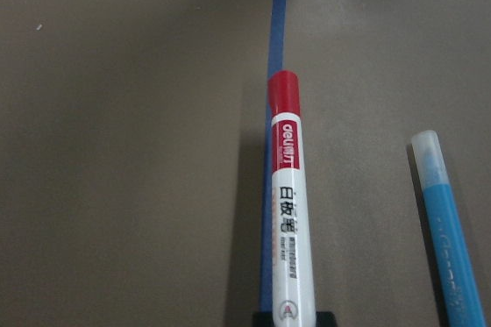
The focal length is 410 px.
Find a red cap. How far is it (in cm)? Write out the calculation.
Position in the image: (283, 89)
Edge pixels: (268, 92), (298, 92)
Span in the image = 298 - 268 = 30 px
True span ≈ 1.6 cm
Distance from the camera = focal length * true span / span in the image = 410 * 1.6 / 30 = 21.9 cm
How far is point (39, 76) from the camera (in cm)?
25.3
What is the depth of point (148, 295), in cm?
18.8
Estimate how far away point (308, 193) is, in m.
0.225
